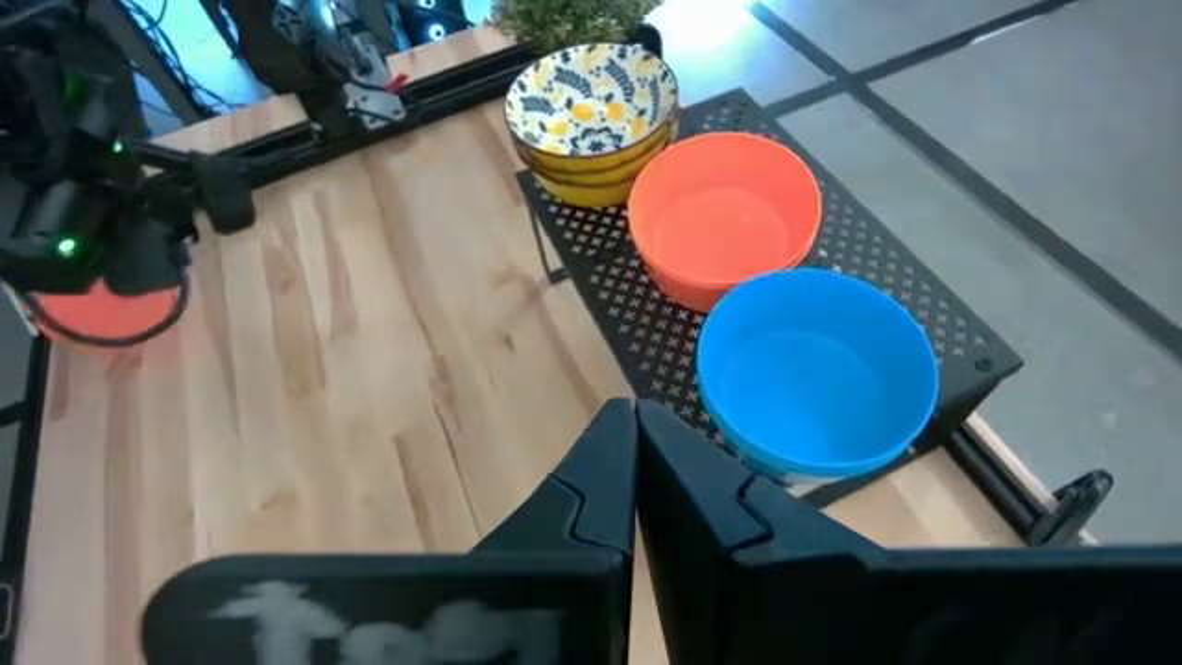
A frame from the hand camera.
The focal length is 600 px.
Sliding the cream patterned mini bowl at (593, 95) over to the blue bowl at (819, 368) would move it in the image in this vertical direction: down.
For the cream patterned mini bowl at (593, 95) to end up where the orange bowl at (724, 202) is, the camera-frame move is 92 millimeters to the right, 90 millimeters down and 36 millimeters back.
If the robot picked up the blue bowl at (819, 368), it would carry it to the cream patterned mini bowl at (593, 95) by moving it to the left in the frame.
